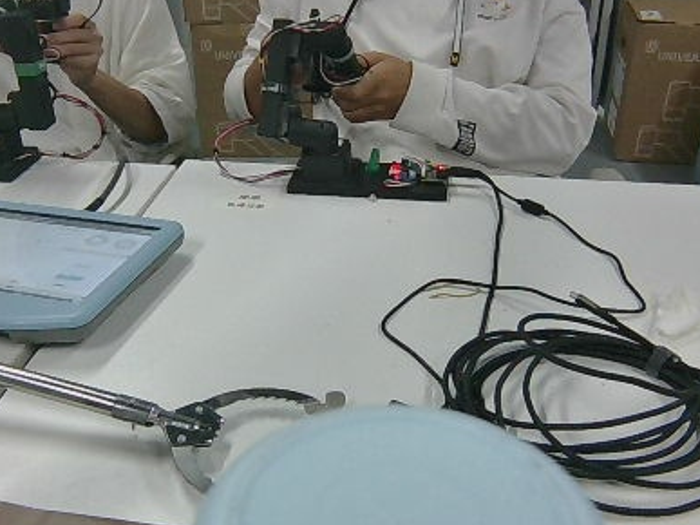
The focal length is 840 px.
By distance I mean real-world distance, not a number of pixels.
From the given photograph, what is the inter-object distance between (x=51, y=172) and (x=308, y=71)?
36.4 centimetres

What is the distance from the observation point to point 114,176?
1062 millimetres

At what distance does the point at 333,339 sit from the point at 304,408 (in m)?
0.106

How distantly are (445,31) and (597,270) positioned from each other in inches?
22.22

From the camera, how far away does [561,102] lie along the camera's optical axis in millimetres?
1312

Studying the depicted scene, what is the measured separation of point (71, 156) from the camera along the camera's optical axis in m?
1.165

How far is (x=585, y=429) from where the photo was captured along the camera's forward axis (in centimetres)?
65.3

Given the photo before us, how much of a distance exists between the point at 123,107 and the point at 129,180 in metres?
0.288

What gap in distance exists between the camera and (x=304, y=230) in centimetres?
96.0

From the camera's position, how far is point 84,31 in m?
1.136

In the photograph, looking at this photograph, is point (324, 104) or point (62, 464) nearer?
point (62, 464)

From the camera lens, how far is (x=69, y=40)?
1128 mm

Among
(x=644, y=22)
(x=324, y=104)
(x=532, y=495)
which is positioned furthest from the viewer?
(x=644, y=22)

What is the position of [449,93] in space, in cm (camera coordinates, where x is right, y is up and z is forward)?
(14.2, 24.2, 121.4)

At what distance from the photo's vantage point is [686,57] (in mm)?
2710

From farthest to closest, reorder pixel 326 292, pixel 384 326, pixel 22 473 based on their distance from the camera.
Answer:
pixel 326 292, pixel 384 326, pixel 22 473

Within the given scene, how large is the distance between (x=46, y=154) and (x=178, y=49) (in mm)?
449

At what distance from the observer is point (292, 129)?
1036 millimetres

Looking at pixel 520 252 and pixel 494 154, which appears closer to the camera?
pixel 520 252

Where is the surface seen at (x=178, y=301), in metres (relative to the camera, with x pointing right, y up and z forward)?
(-0.171, -0.039, 0.830)

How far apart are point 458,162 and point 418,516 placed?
1.178 m

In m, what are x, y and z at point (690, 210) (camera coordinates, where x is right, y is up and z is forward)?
(0.397, 0.060, 1.001)
